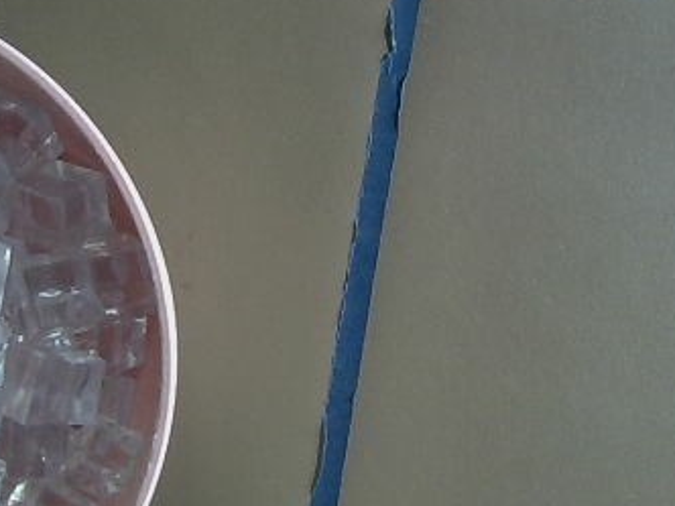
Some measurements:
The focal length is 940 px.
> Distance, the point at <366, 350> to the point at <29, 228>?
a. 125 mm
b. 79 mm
a
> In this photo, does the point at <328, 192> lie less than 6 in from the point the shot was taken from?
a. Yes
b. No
b
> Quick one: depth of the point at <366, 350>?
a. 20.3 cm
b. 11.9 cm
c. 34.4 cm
c
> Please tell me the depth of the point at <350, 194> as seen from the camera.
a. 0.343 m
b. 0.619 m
a
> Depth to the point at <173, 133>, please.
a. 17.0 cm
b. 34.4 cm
b
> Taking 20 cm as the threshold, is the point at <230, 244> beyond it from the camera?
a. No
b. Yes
b
